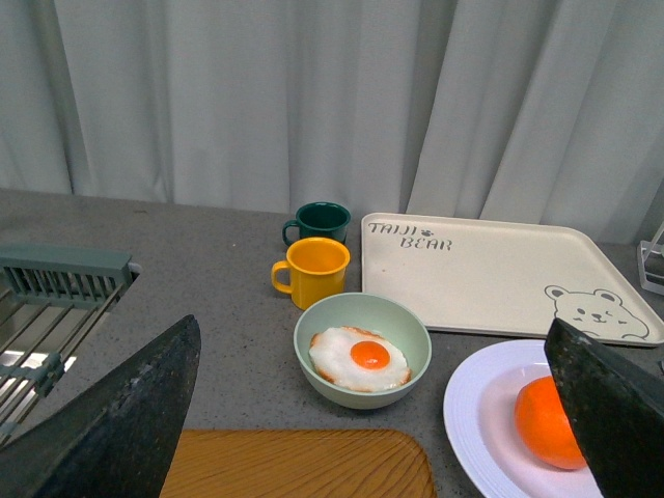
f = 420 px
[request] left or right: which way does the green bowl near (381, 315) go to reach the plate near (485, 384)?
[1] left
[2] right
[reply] [2] right
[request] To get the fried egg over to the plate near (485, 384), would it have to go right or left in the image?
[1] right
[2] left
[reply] [1] right
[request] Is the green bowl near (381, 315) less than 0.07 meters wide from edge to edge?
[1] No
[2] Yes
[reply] [1] No
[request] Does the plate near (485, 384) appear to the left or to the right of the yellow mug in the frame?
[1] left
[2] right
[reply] [2] right
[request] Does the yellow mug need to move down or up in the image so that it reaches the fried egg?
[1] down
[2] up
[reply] [1] down
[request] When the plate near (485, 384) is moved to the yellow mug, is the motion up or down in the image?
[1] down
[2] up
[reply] [2] up
